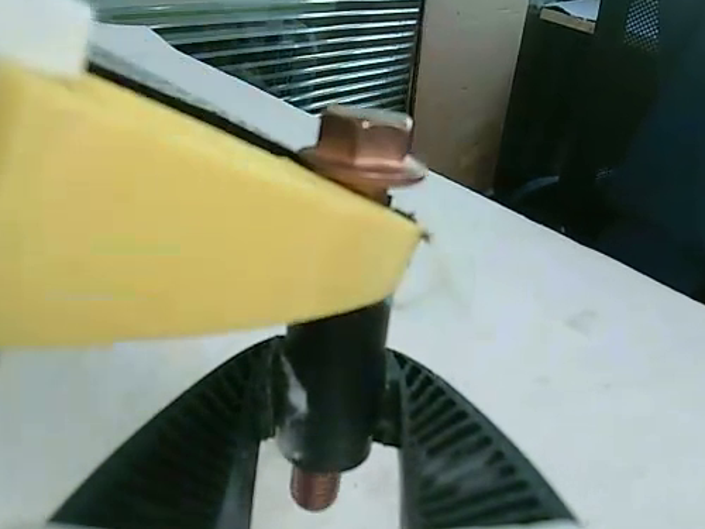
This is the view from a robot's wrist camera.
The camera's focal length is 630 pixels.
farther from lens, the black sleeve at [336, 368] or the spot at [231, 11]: The spot at [231, 11].
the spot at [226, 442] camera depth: 10 cm.
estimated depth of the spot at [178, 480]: 9 cm.
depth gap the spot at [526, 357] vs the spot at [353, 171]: 25 cm.
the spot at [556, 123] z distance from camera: 191 cm.
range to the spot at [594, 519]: 26 cm.
